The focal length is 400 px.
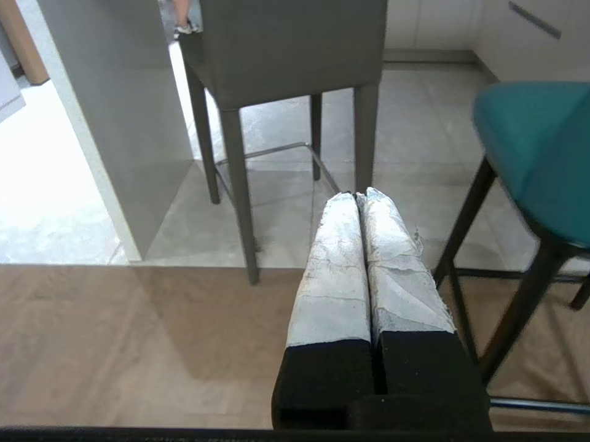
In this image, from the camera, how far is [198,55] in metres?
0.958

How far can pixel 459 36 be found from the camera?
239.5 centimetres

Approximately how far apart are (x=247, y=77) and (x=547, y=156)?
0.562 meters

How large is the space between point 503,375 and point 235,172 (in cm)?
78.8

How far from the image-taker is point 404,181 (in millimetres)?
1536

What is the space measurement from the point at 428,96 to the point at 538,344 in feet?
5.106

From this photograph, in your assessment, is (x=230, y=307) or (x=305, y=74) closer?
(x=305, y=74)

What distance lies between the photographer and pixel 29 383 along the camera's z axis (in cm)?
96.1

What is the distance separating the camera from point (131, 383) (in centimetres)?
94.6

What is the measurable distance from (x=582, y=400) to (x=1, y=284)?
155.6cm

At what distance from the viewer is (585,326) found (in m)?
0.985

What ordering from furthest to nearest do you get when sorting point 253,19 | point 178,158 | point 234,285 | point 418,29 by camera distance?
point 418,29 → point 178,158 → point 234,285 → point 253,19

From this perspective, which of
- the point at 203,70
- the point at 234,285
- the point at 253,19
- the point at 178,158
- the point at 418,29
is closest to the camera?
the point at 253,19

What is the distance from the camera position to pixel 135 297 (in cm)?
114.3

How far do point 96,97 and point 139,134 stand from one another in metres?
0.227

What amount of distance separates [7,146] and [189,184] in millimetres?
941

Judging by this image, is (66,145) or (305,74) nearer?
(305,74)

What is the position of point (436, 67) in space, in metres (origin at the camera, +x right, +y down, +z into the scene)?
(0.881, -0.953, 2.431)

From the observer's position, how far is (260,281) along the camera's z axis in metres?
1.171

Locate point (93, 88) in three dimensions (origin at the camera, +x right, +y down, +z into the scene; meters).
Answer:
(-0.481, -0.318, 0.990)

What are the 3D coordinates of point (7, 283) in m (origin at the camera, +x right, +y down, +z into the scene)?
(-0.833, 0.182, 1.208)

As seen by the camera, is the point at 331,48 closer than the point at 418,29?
Yes

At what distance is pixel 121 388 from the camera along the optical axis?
939 millimetres
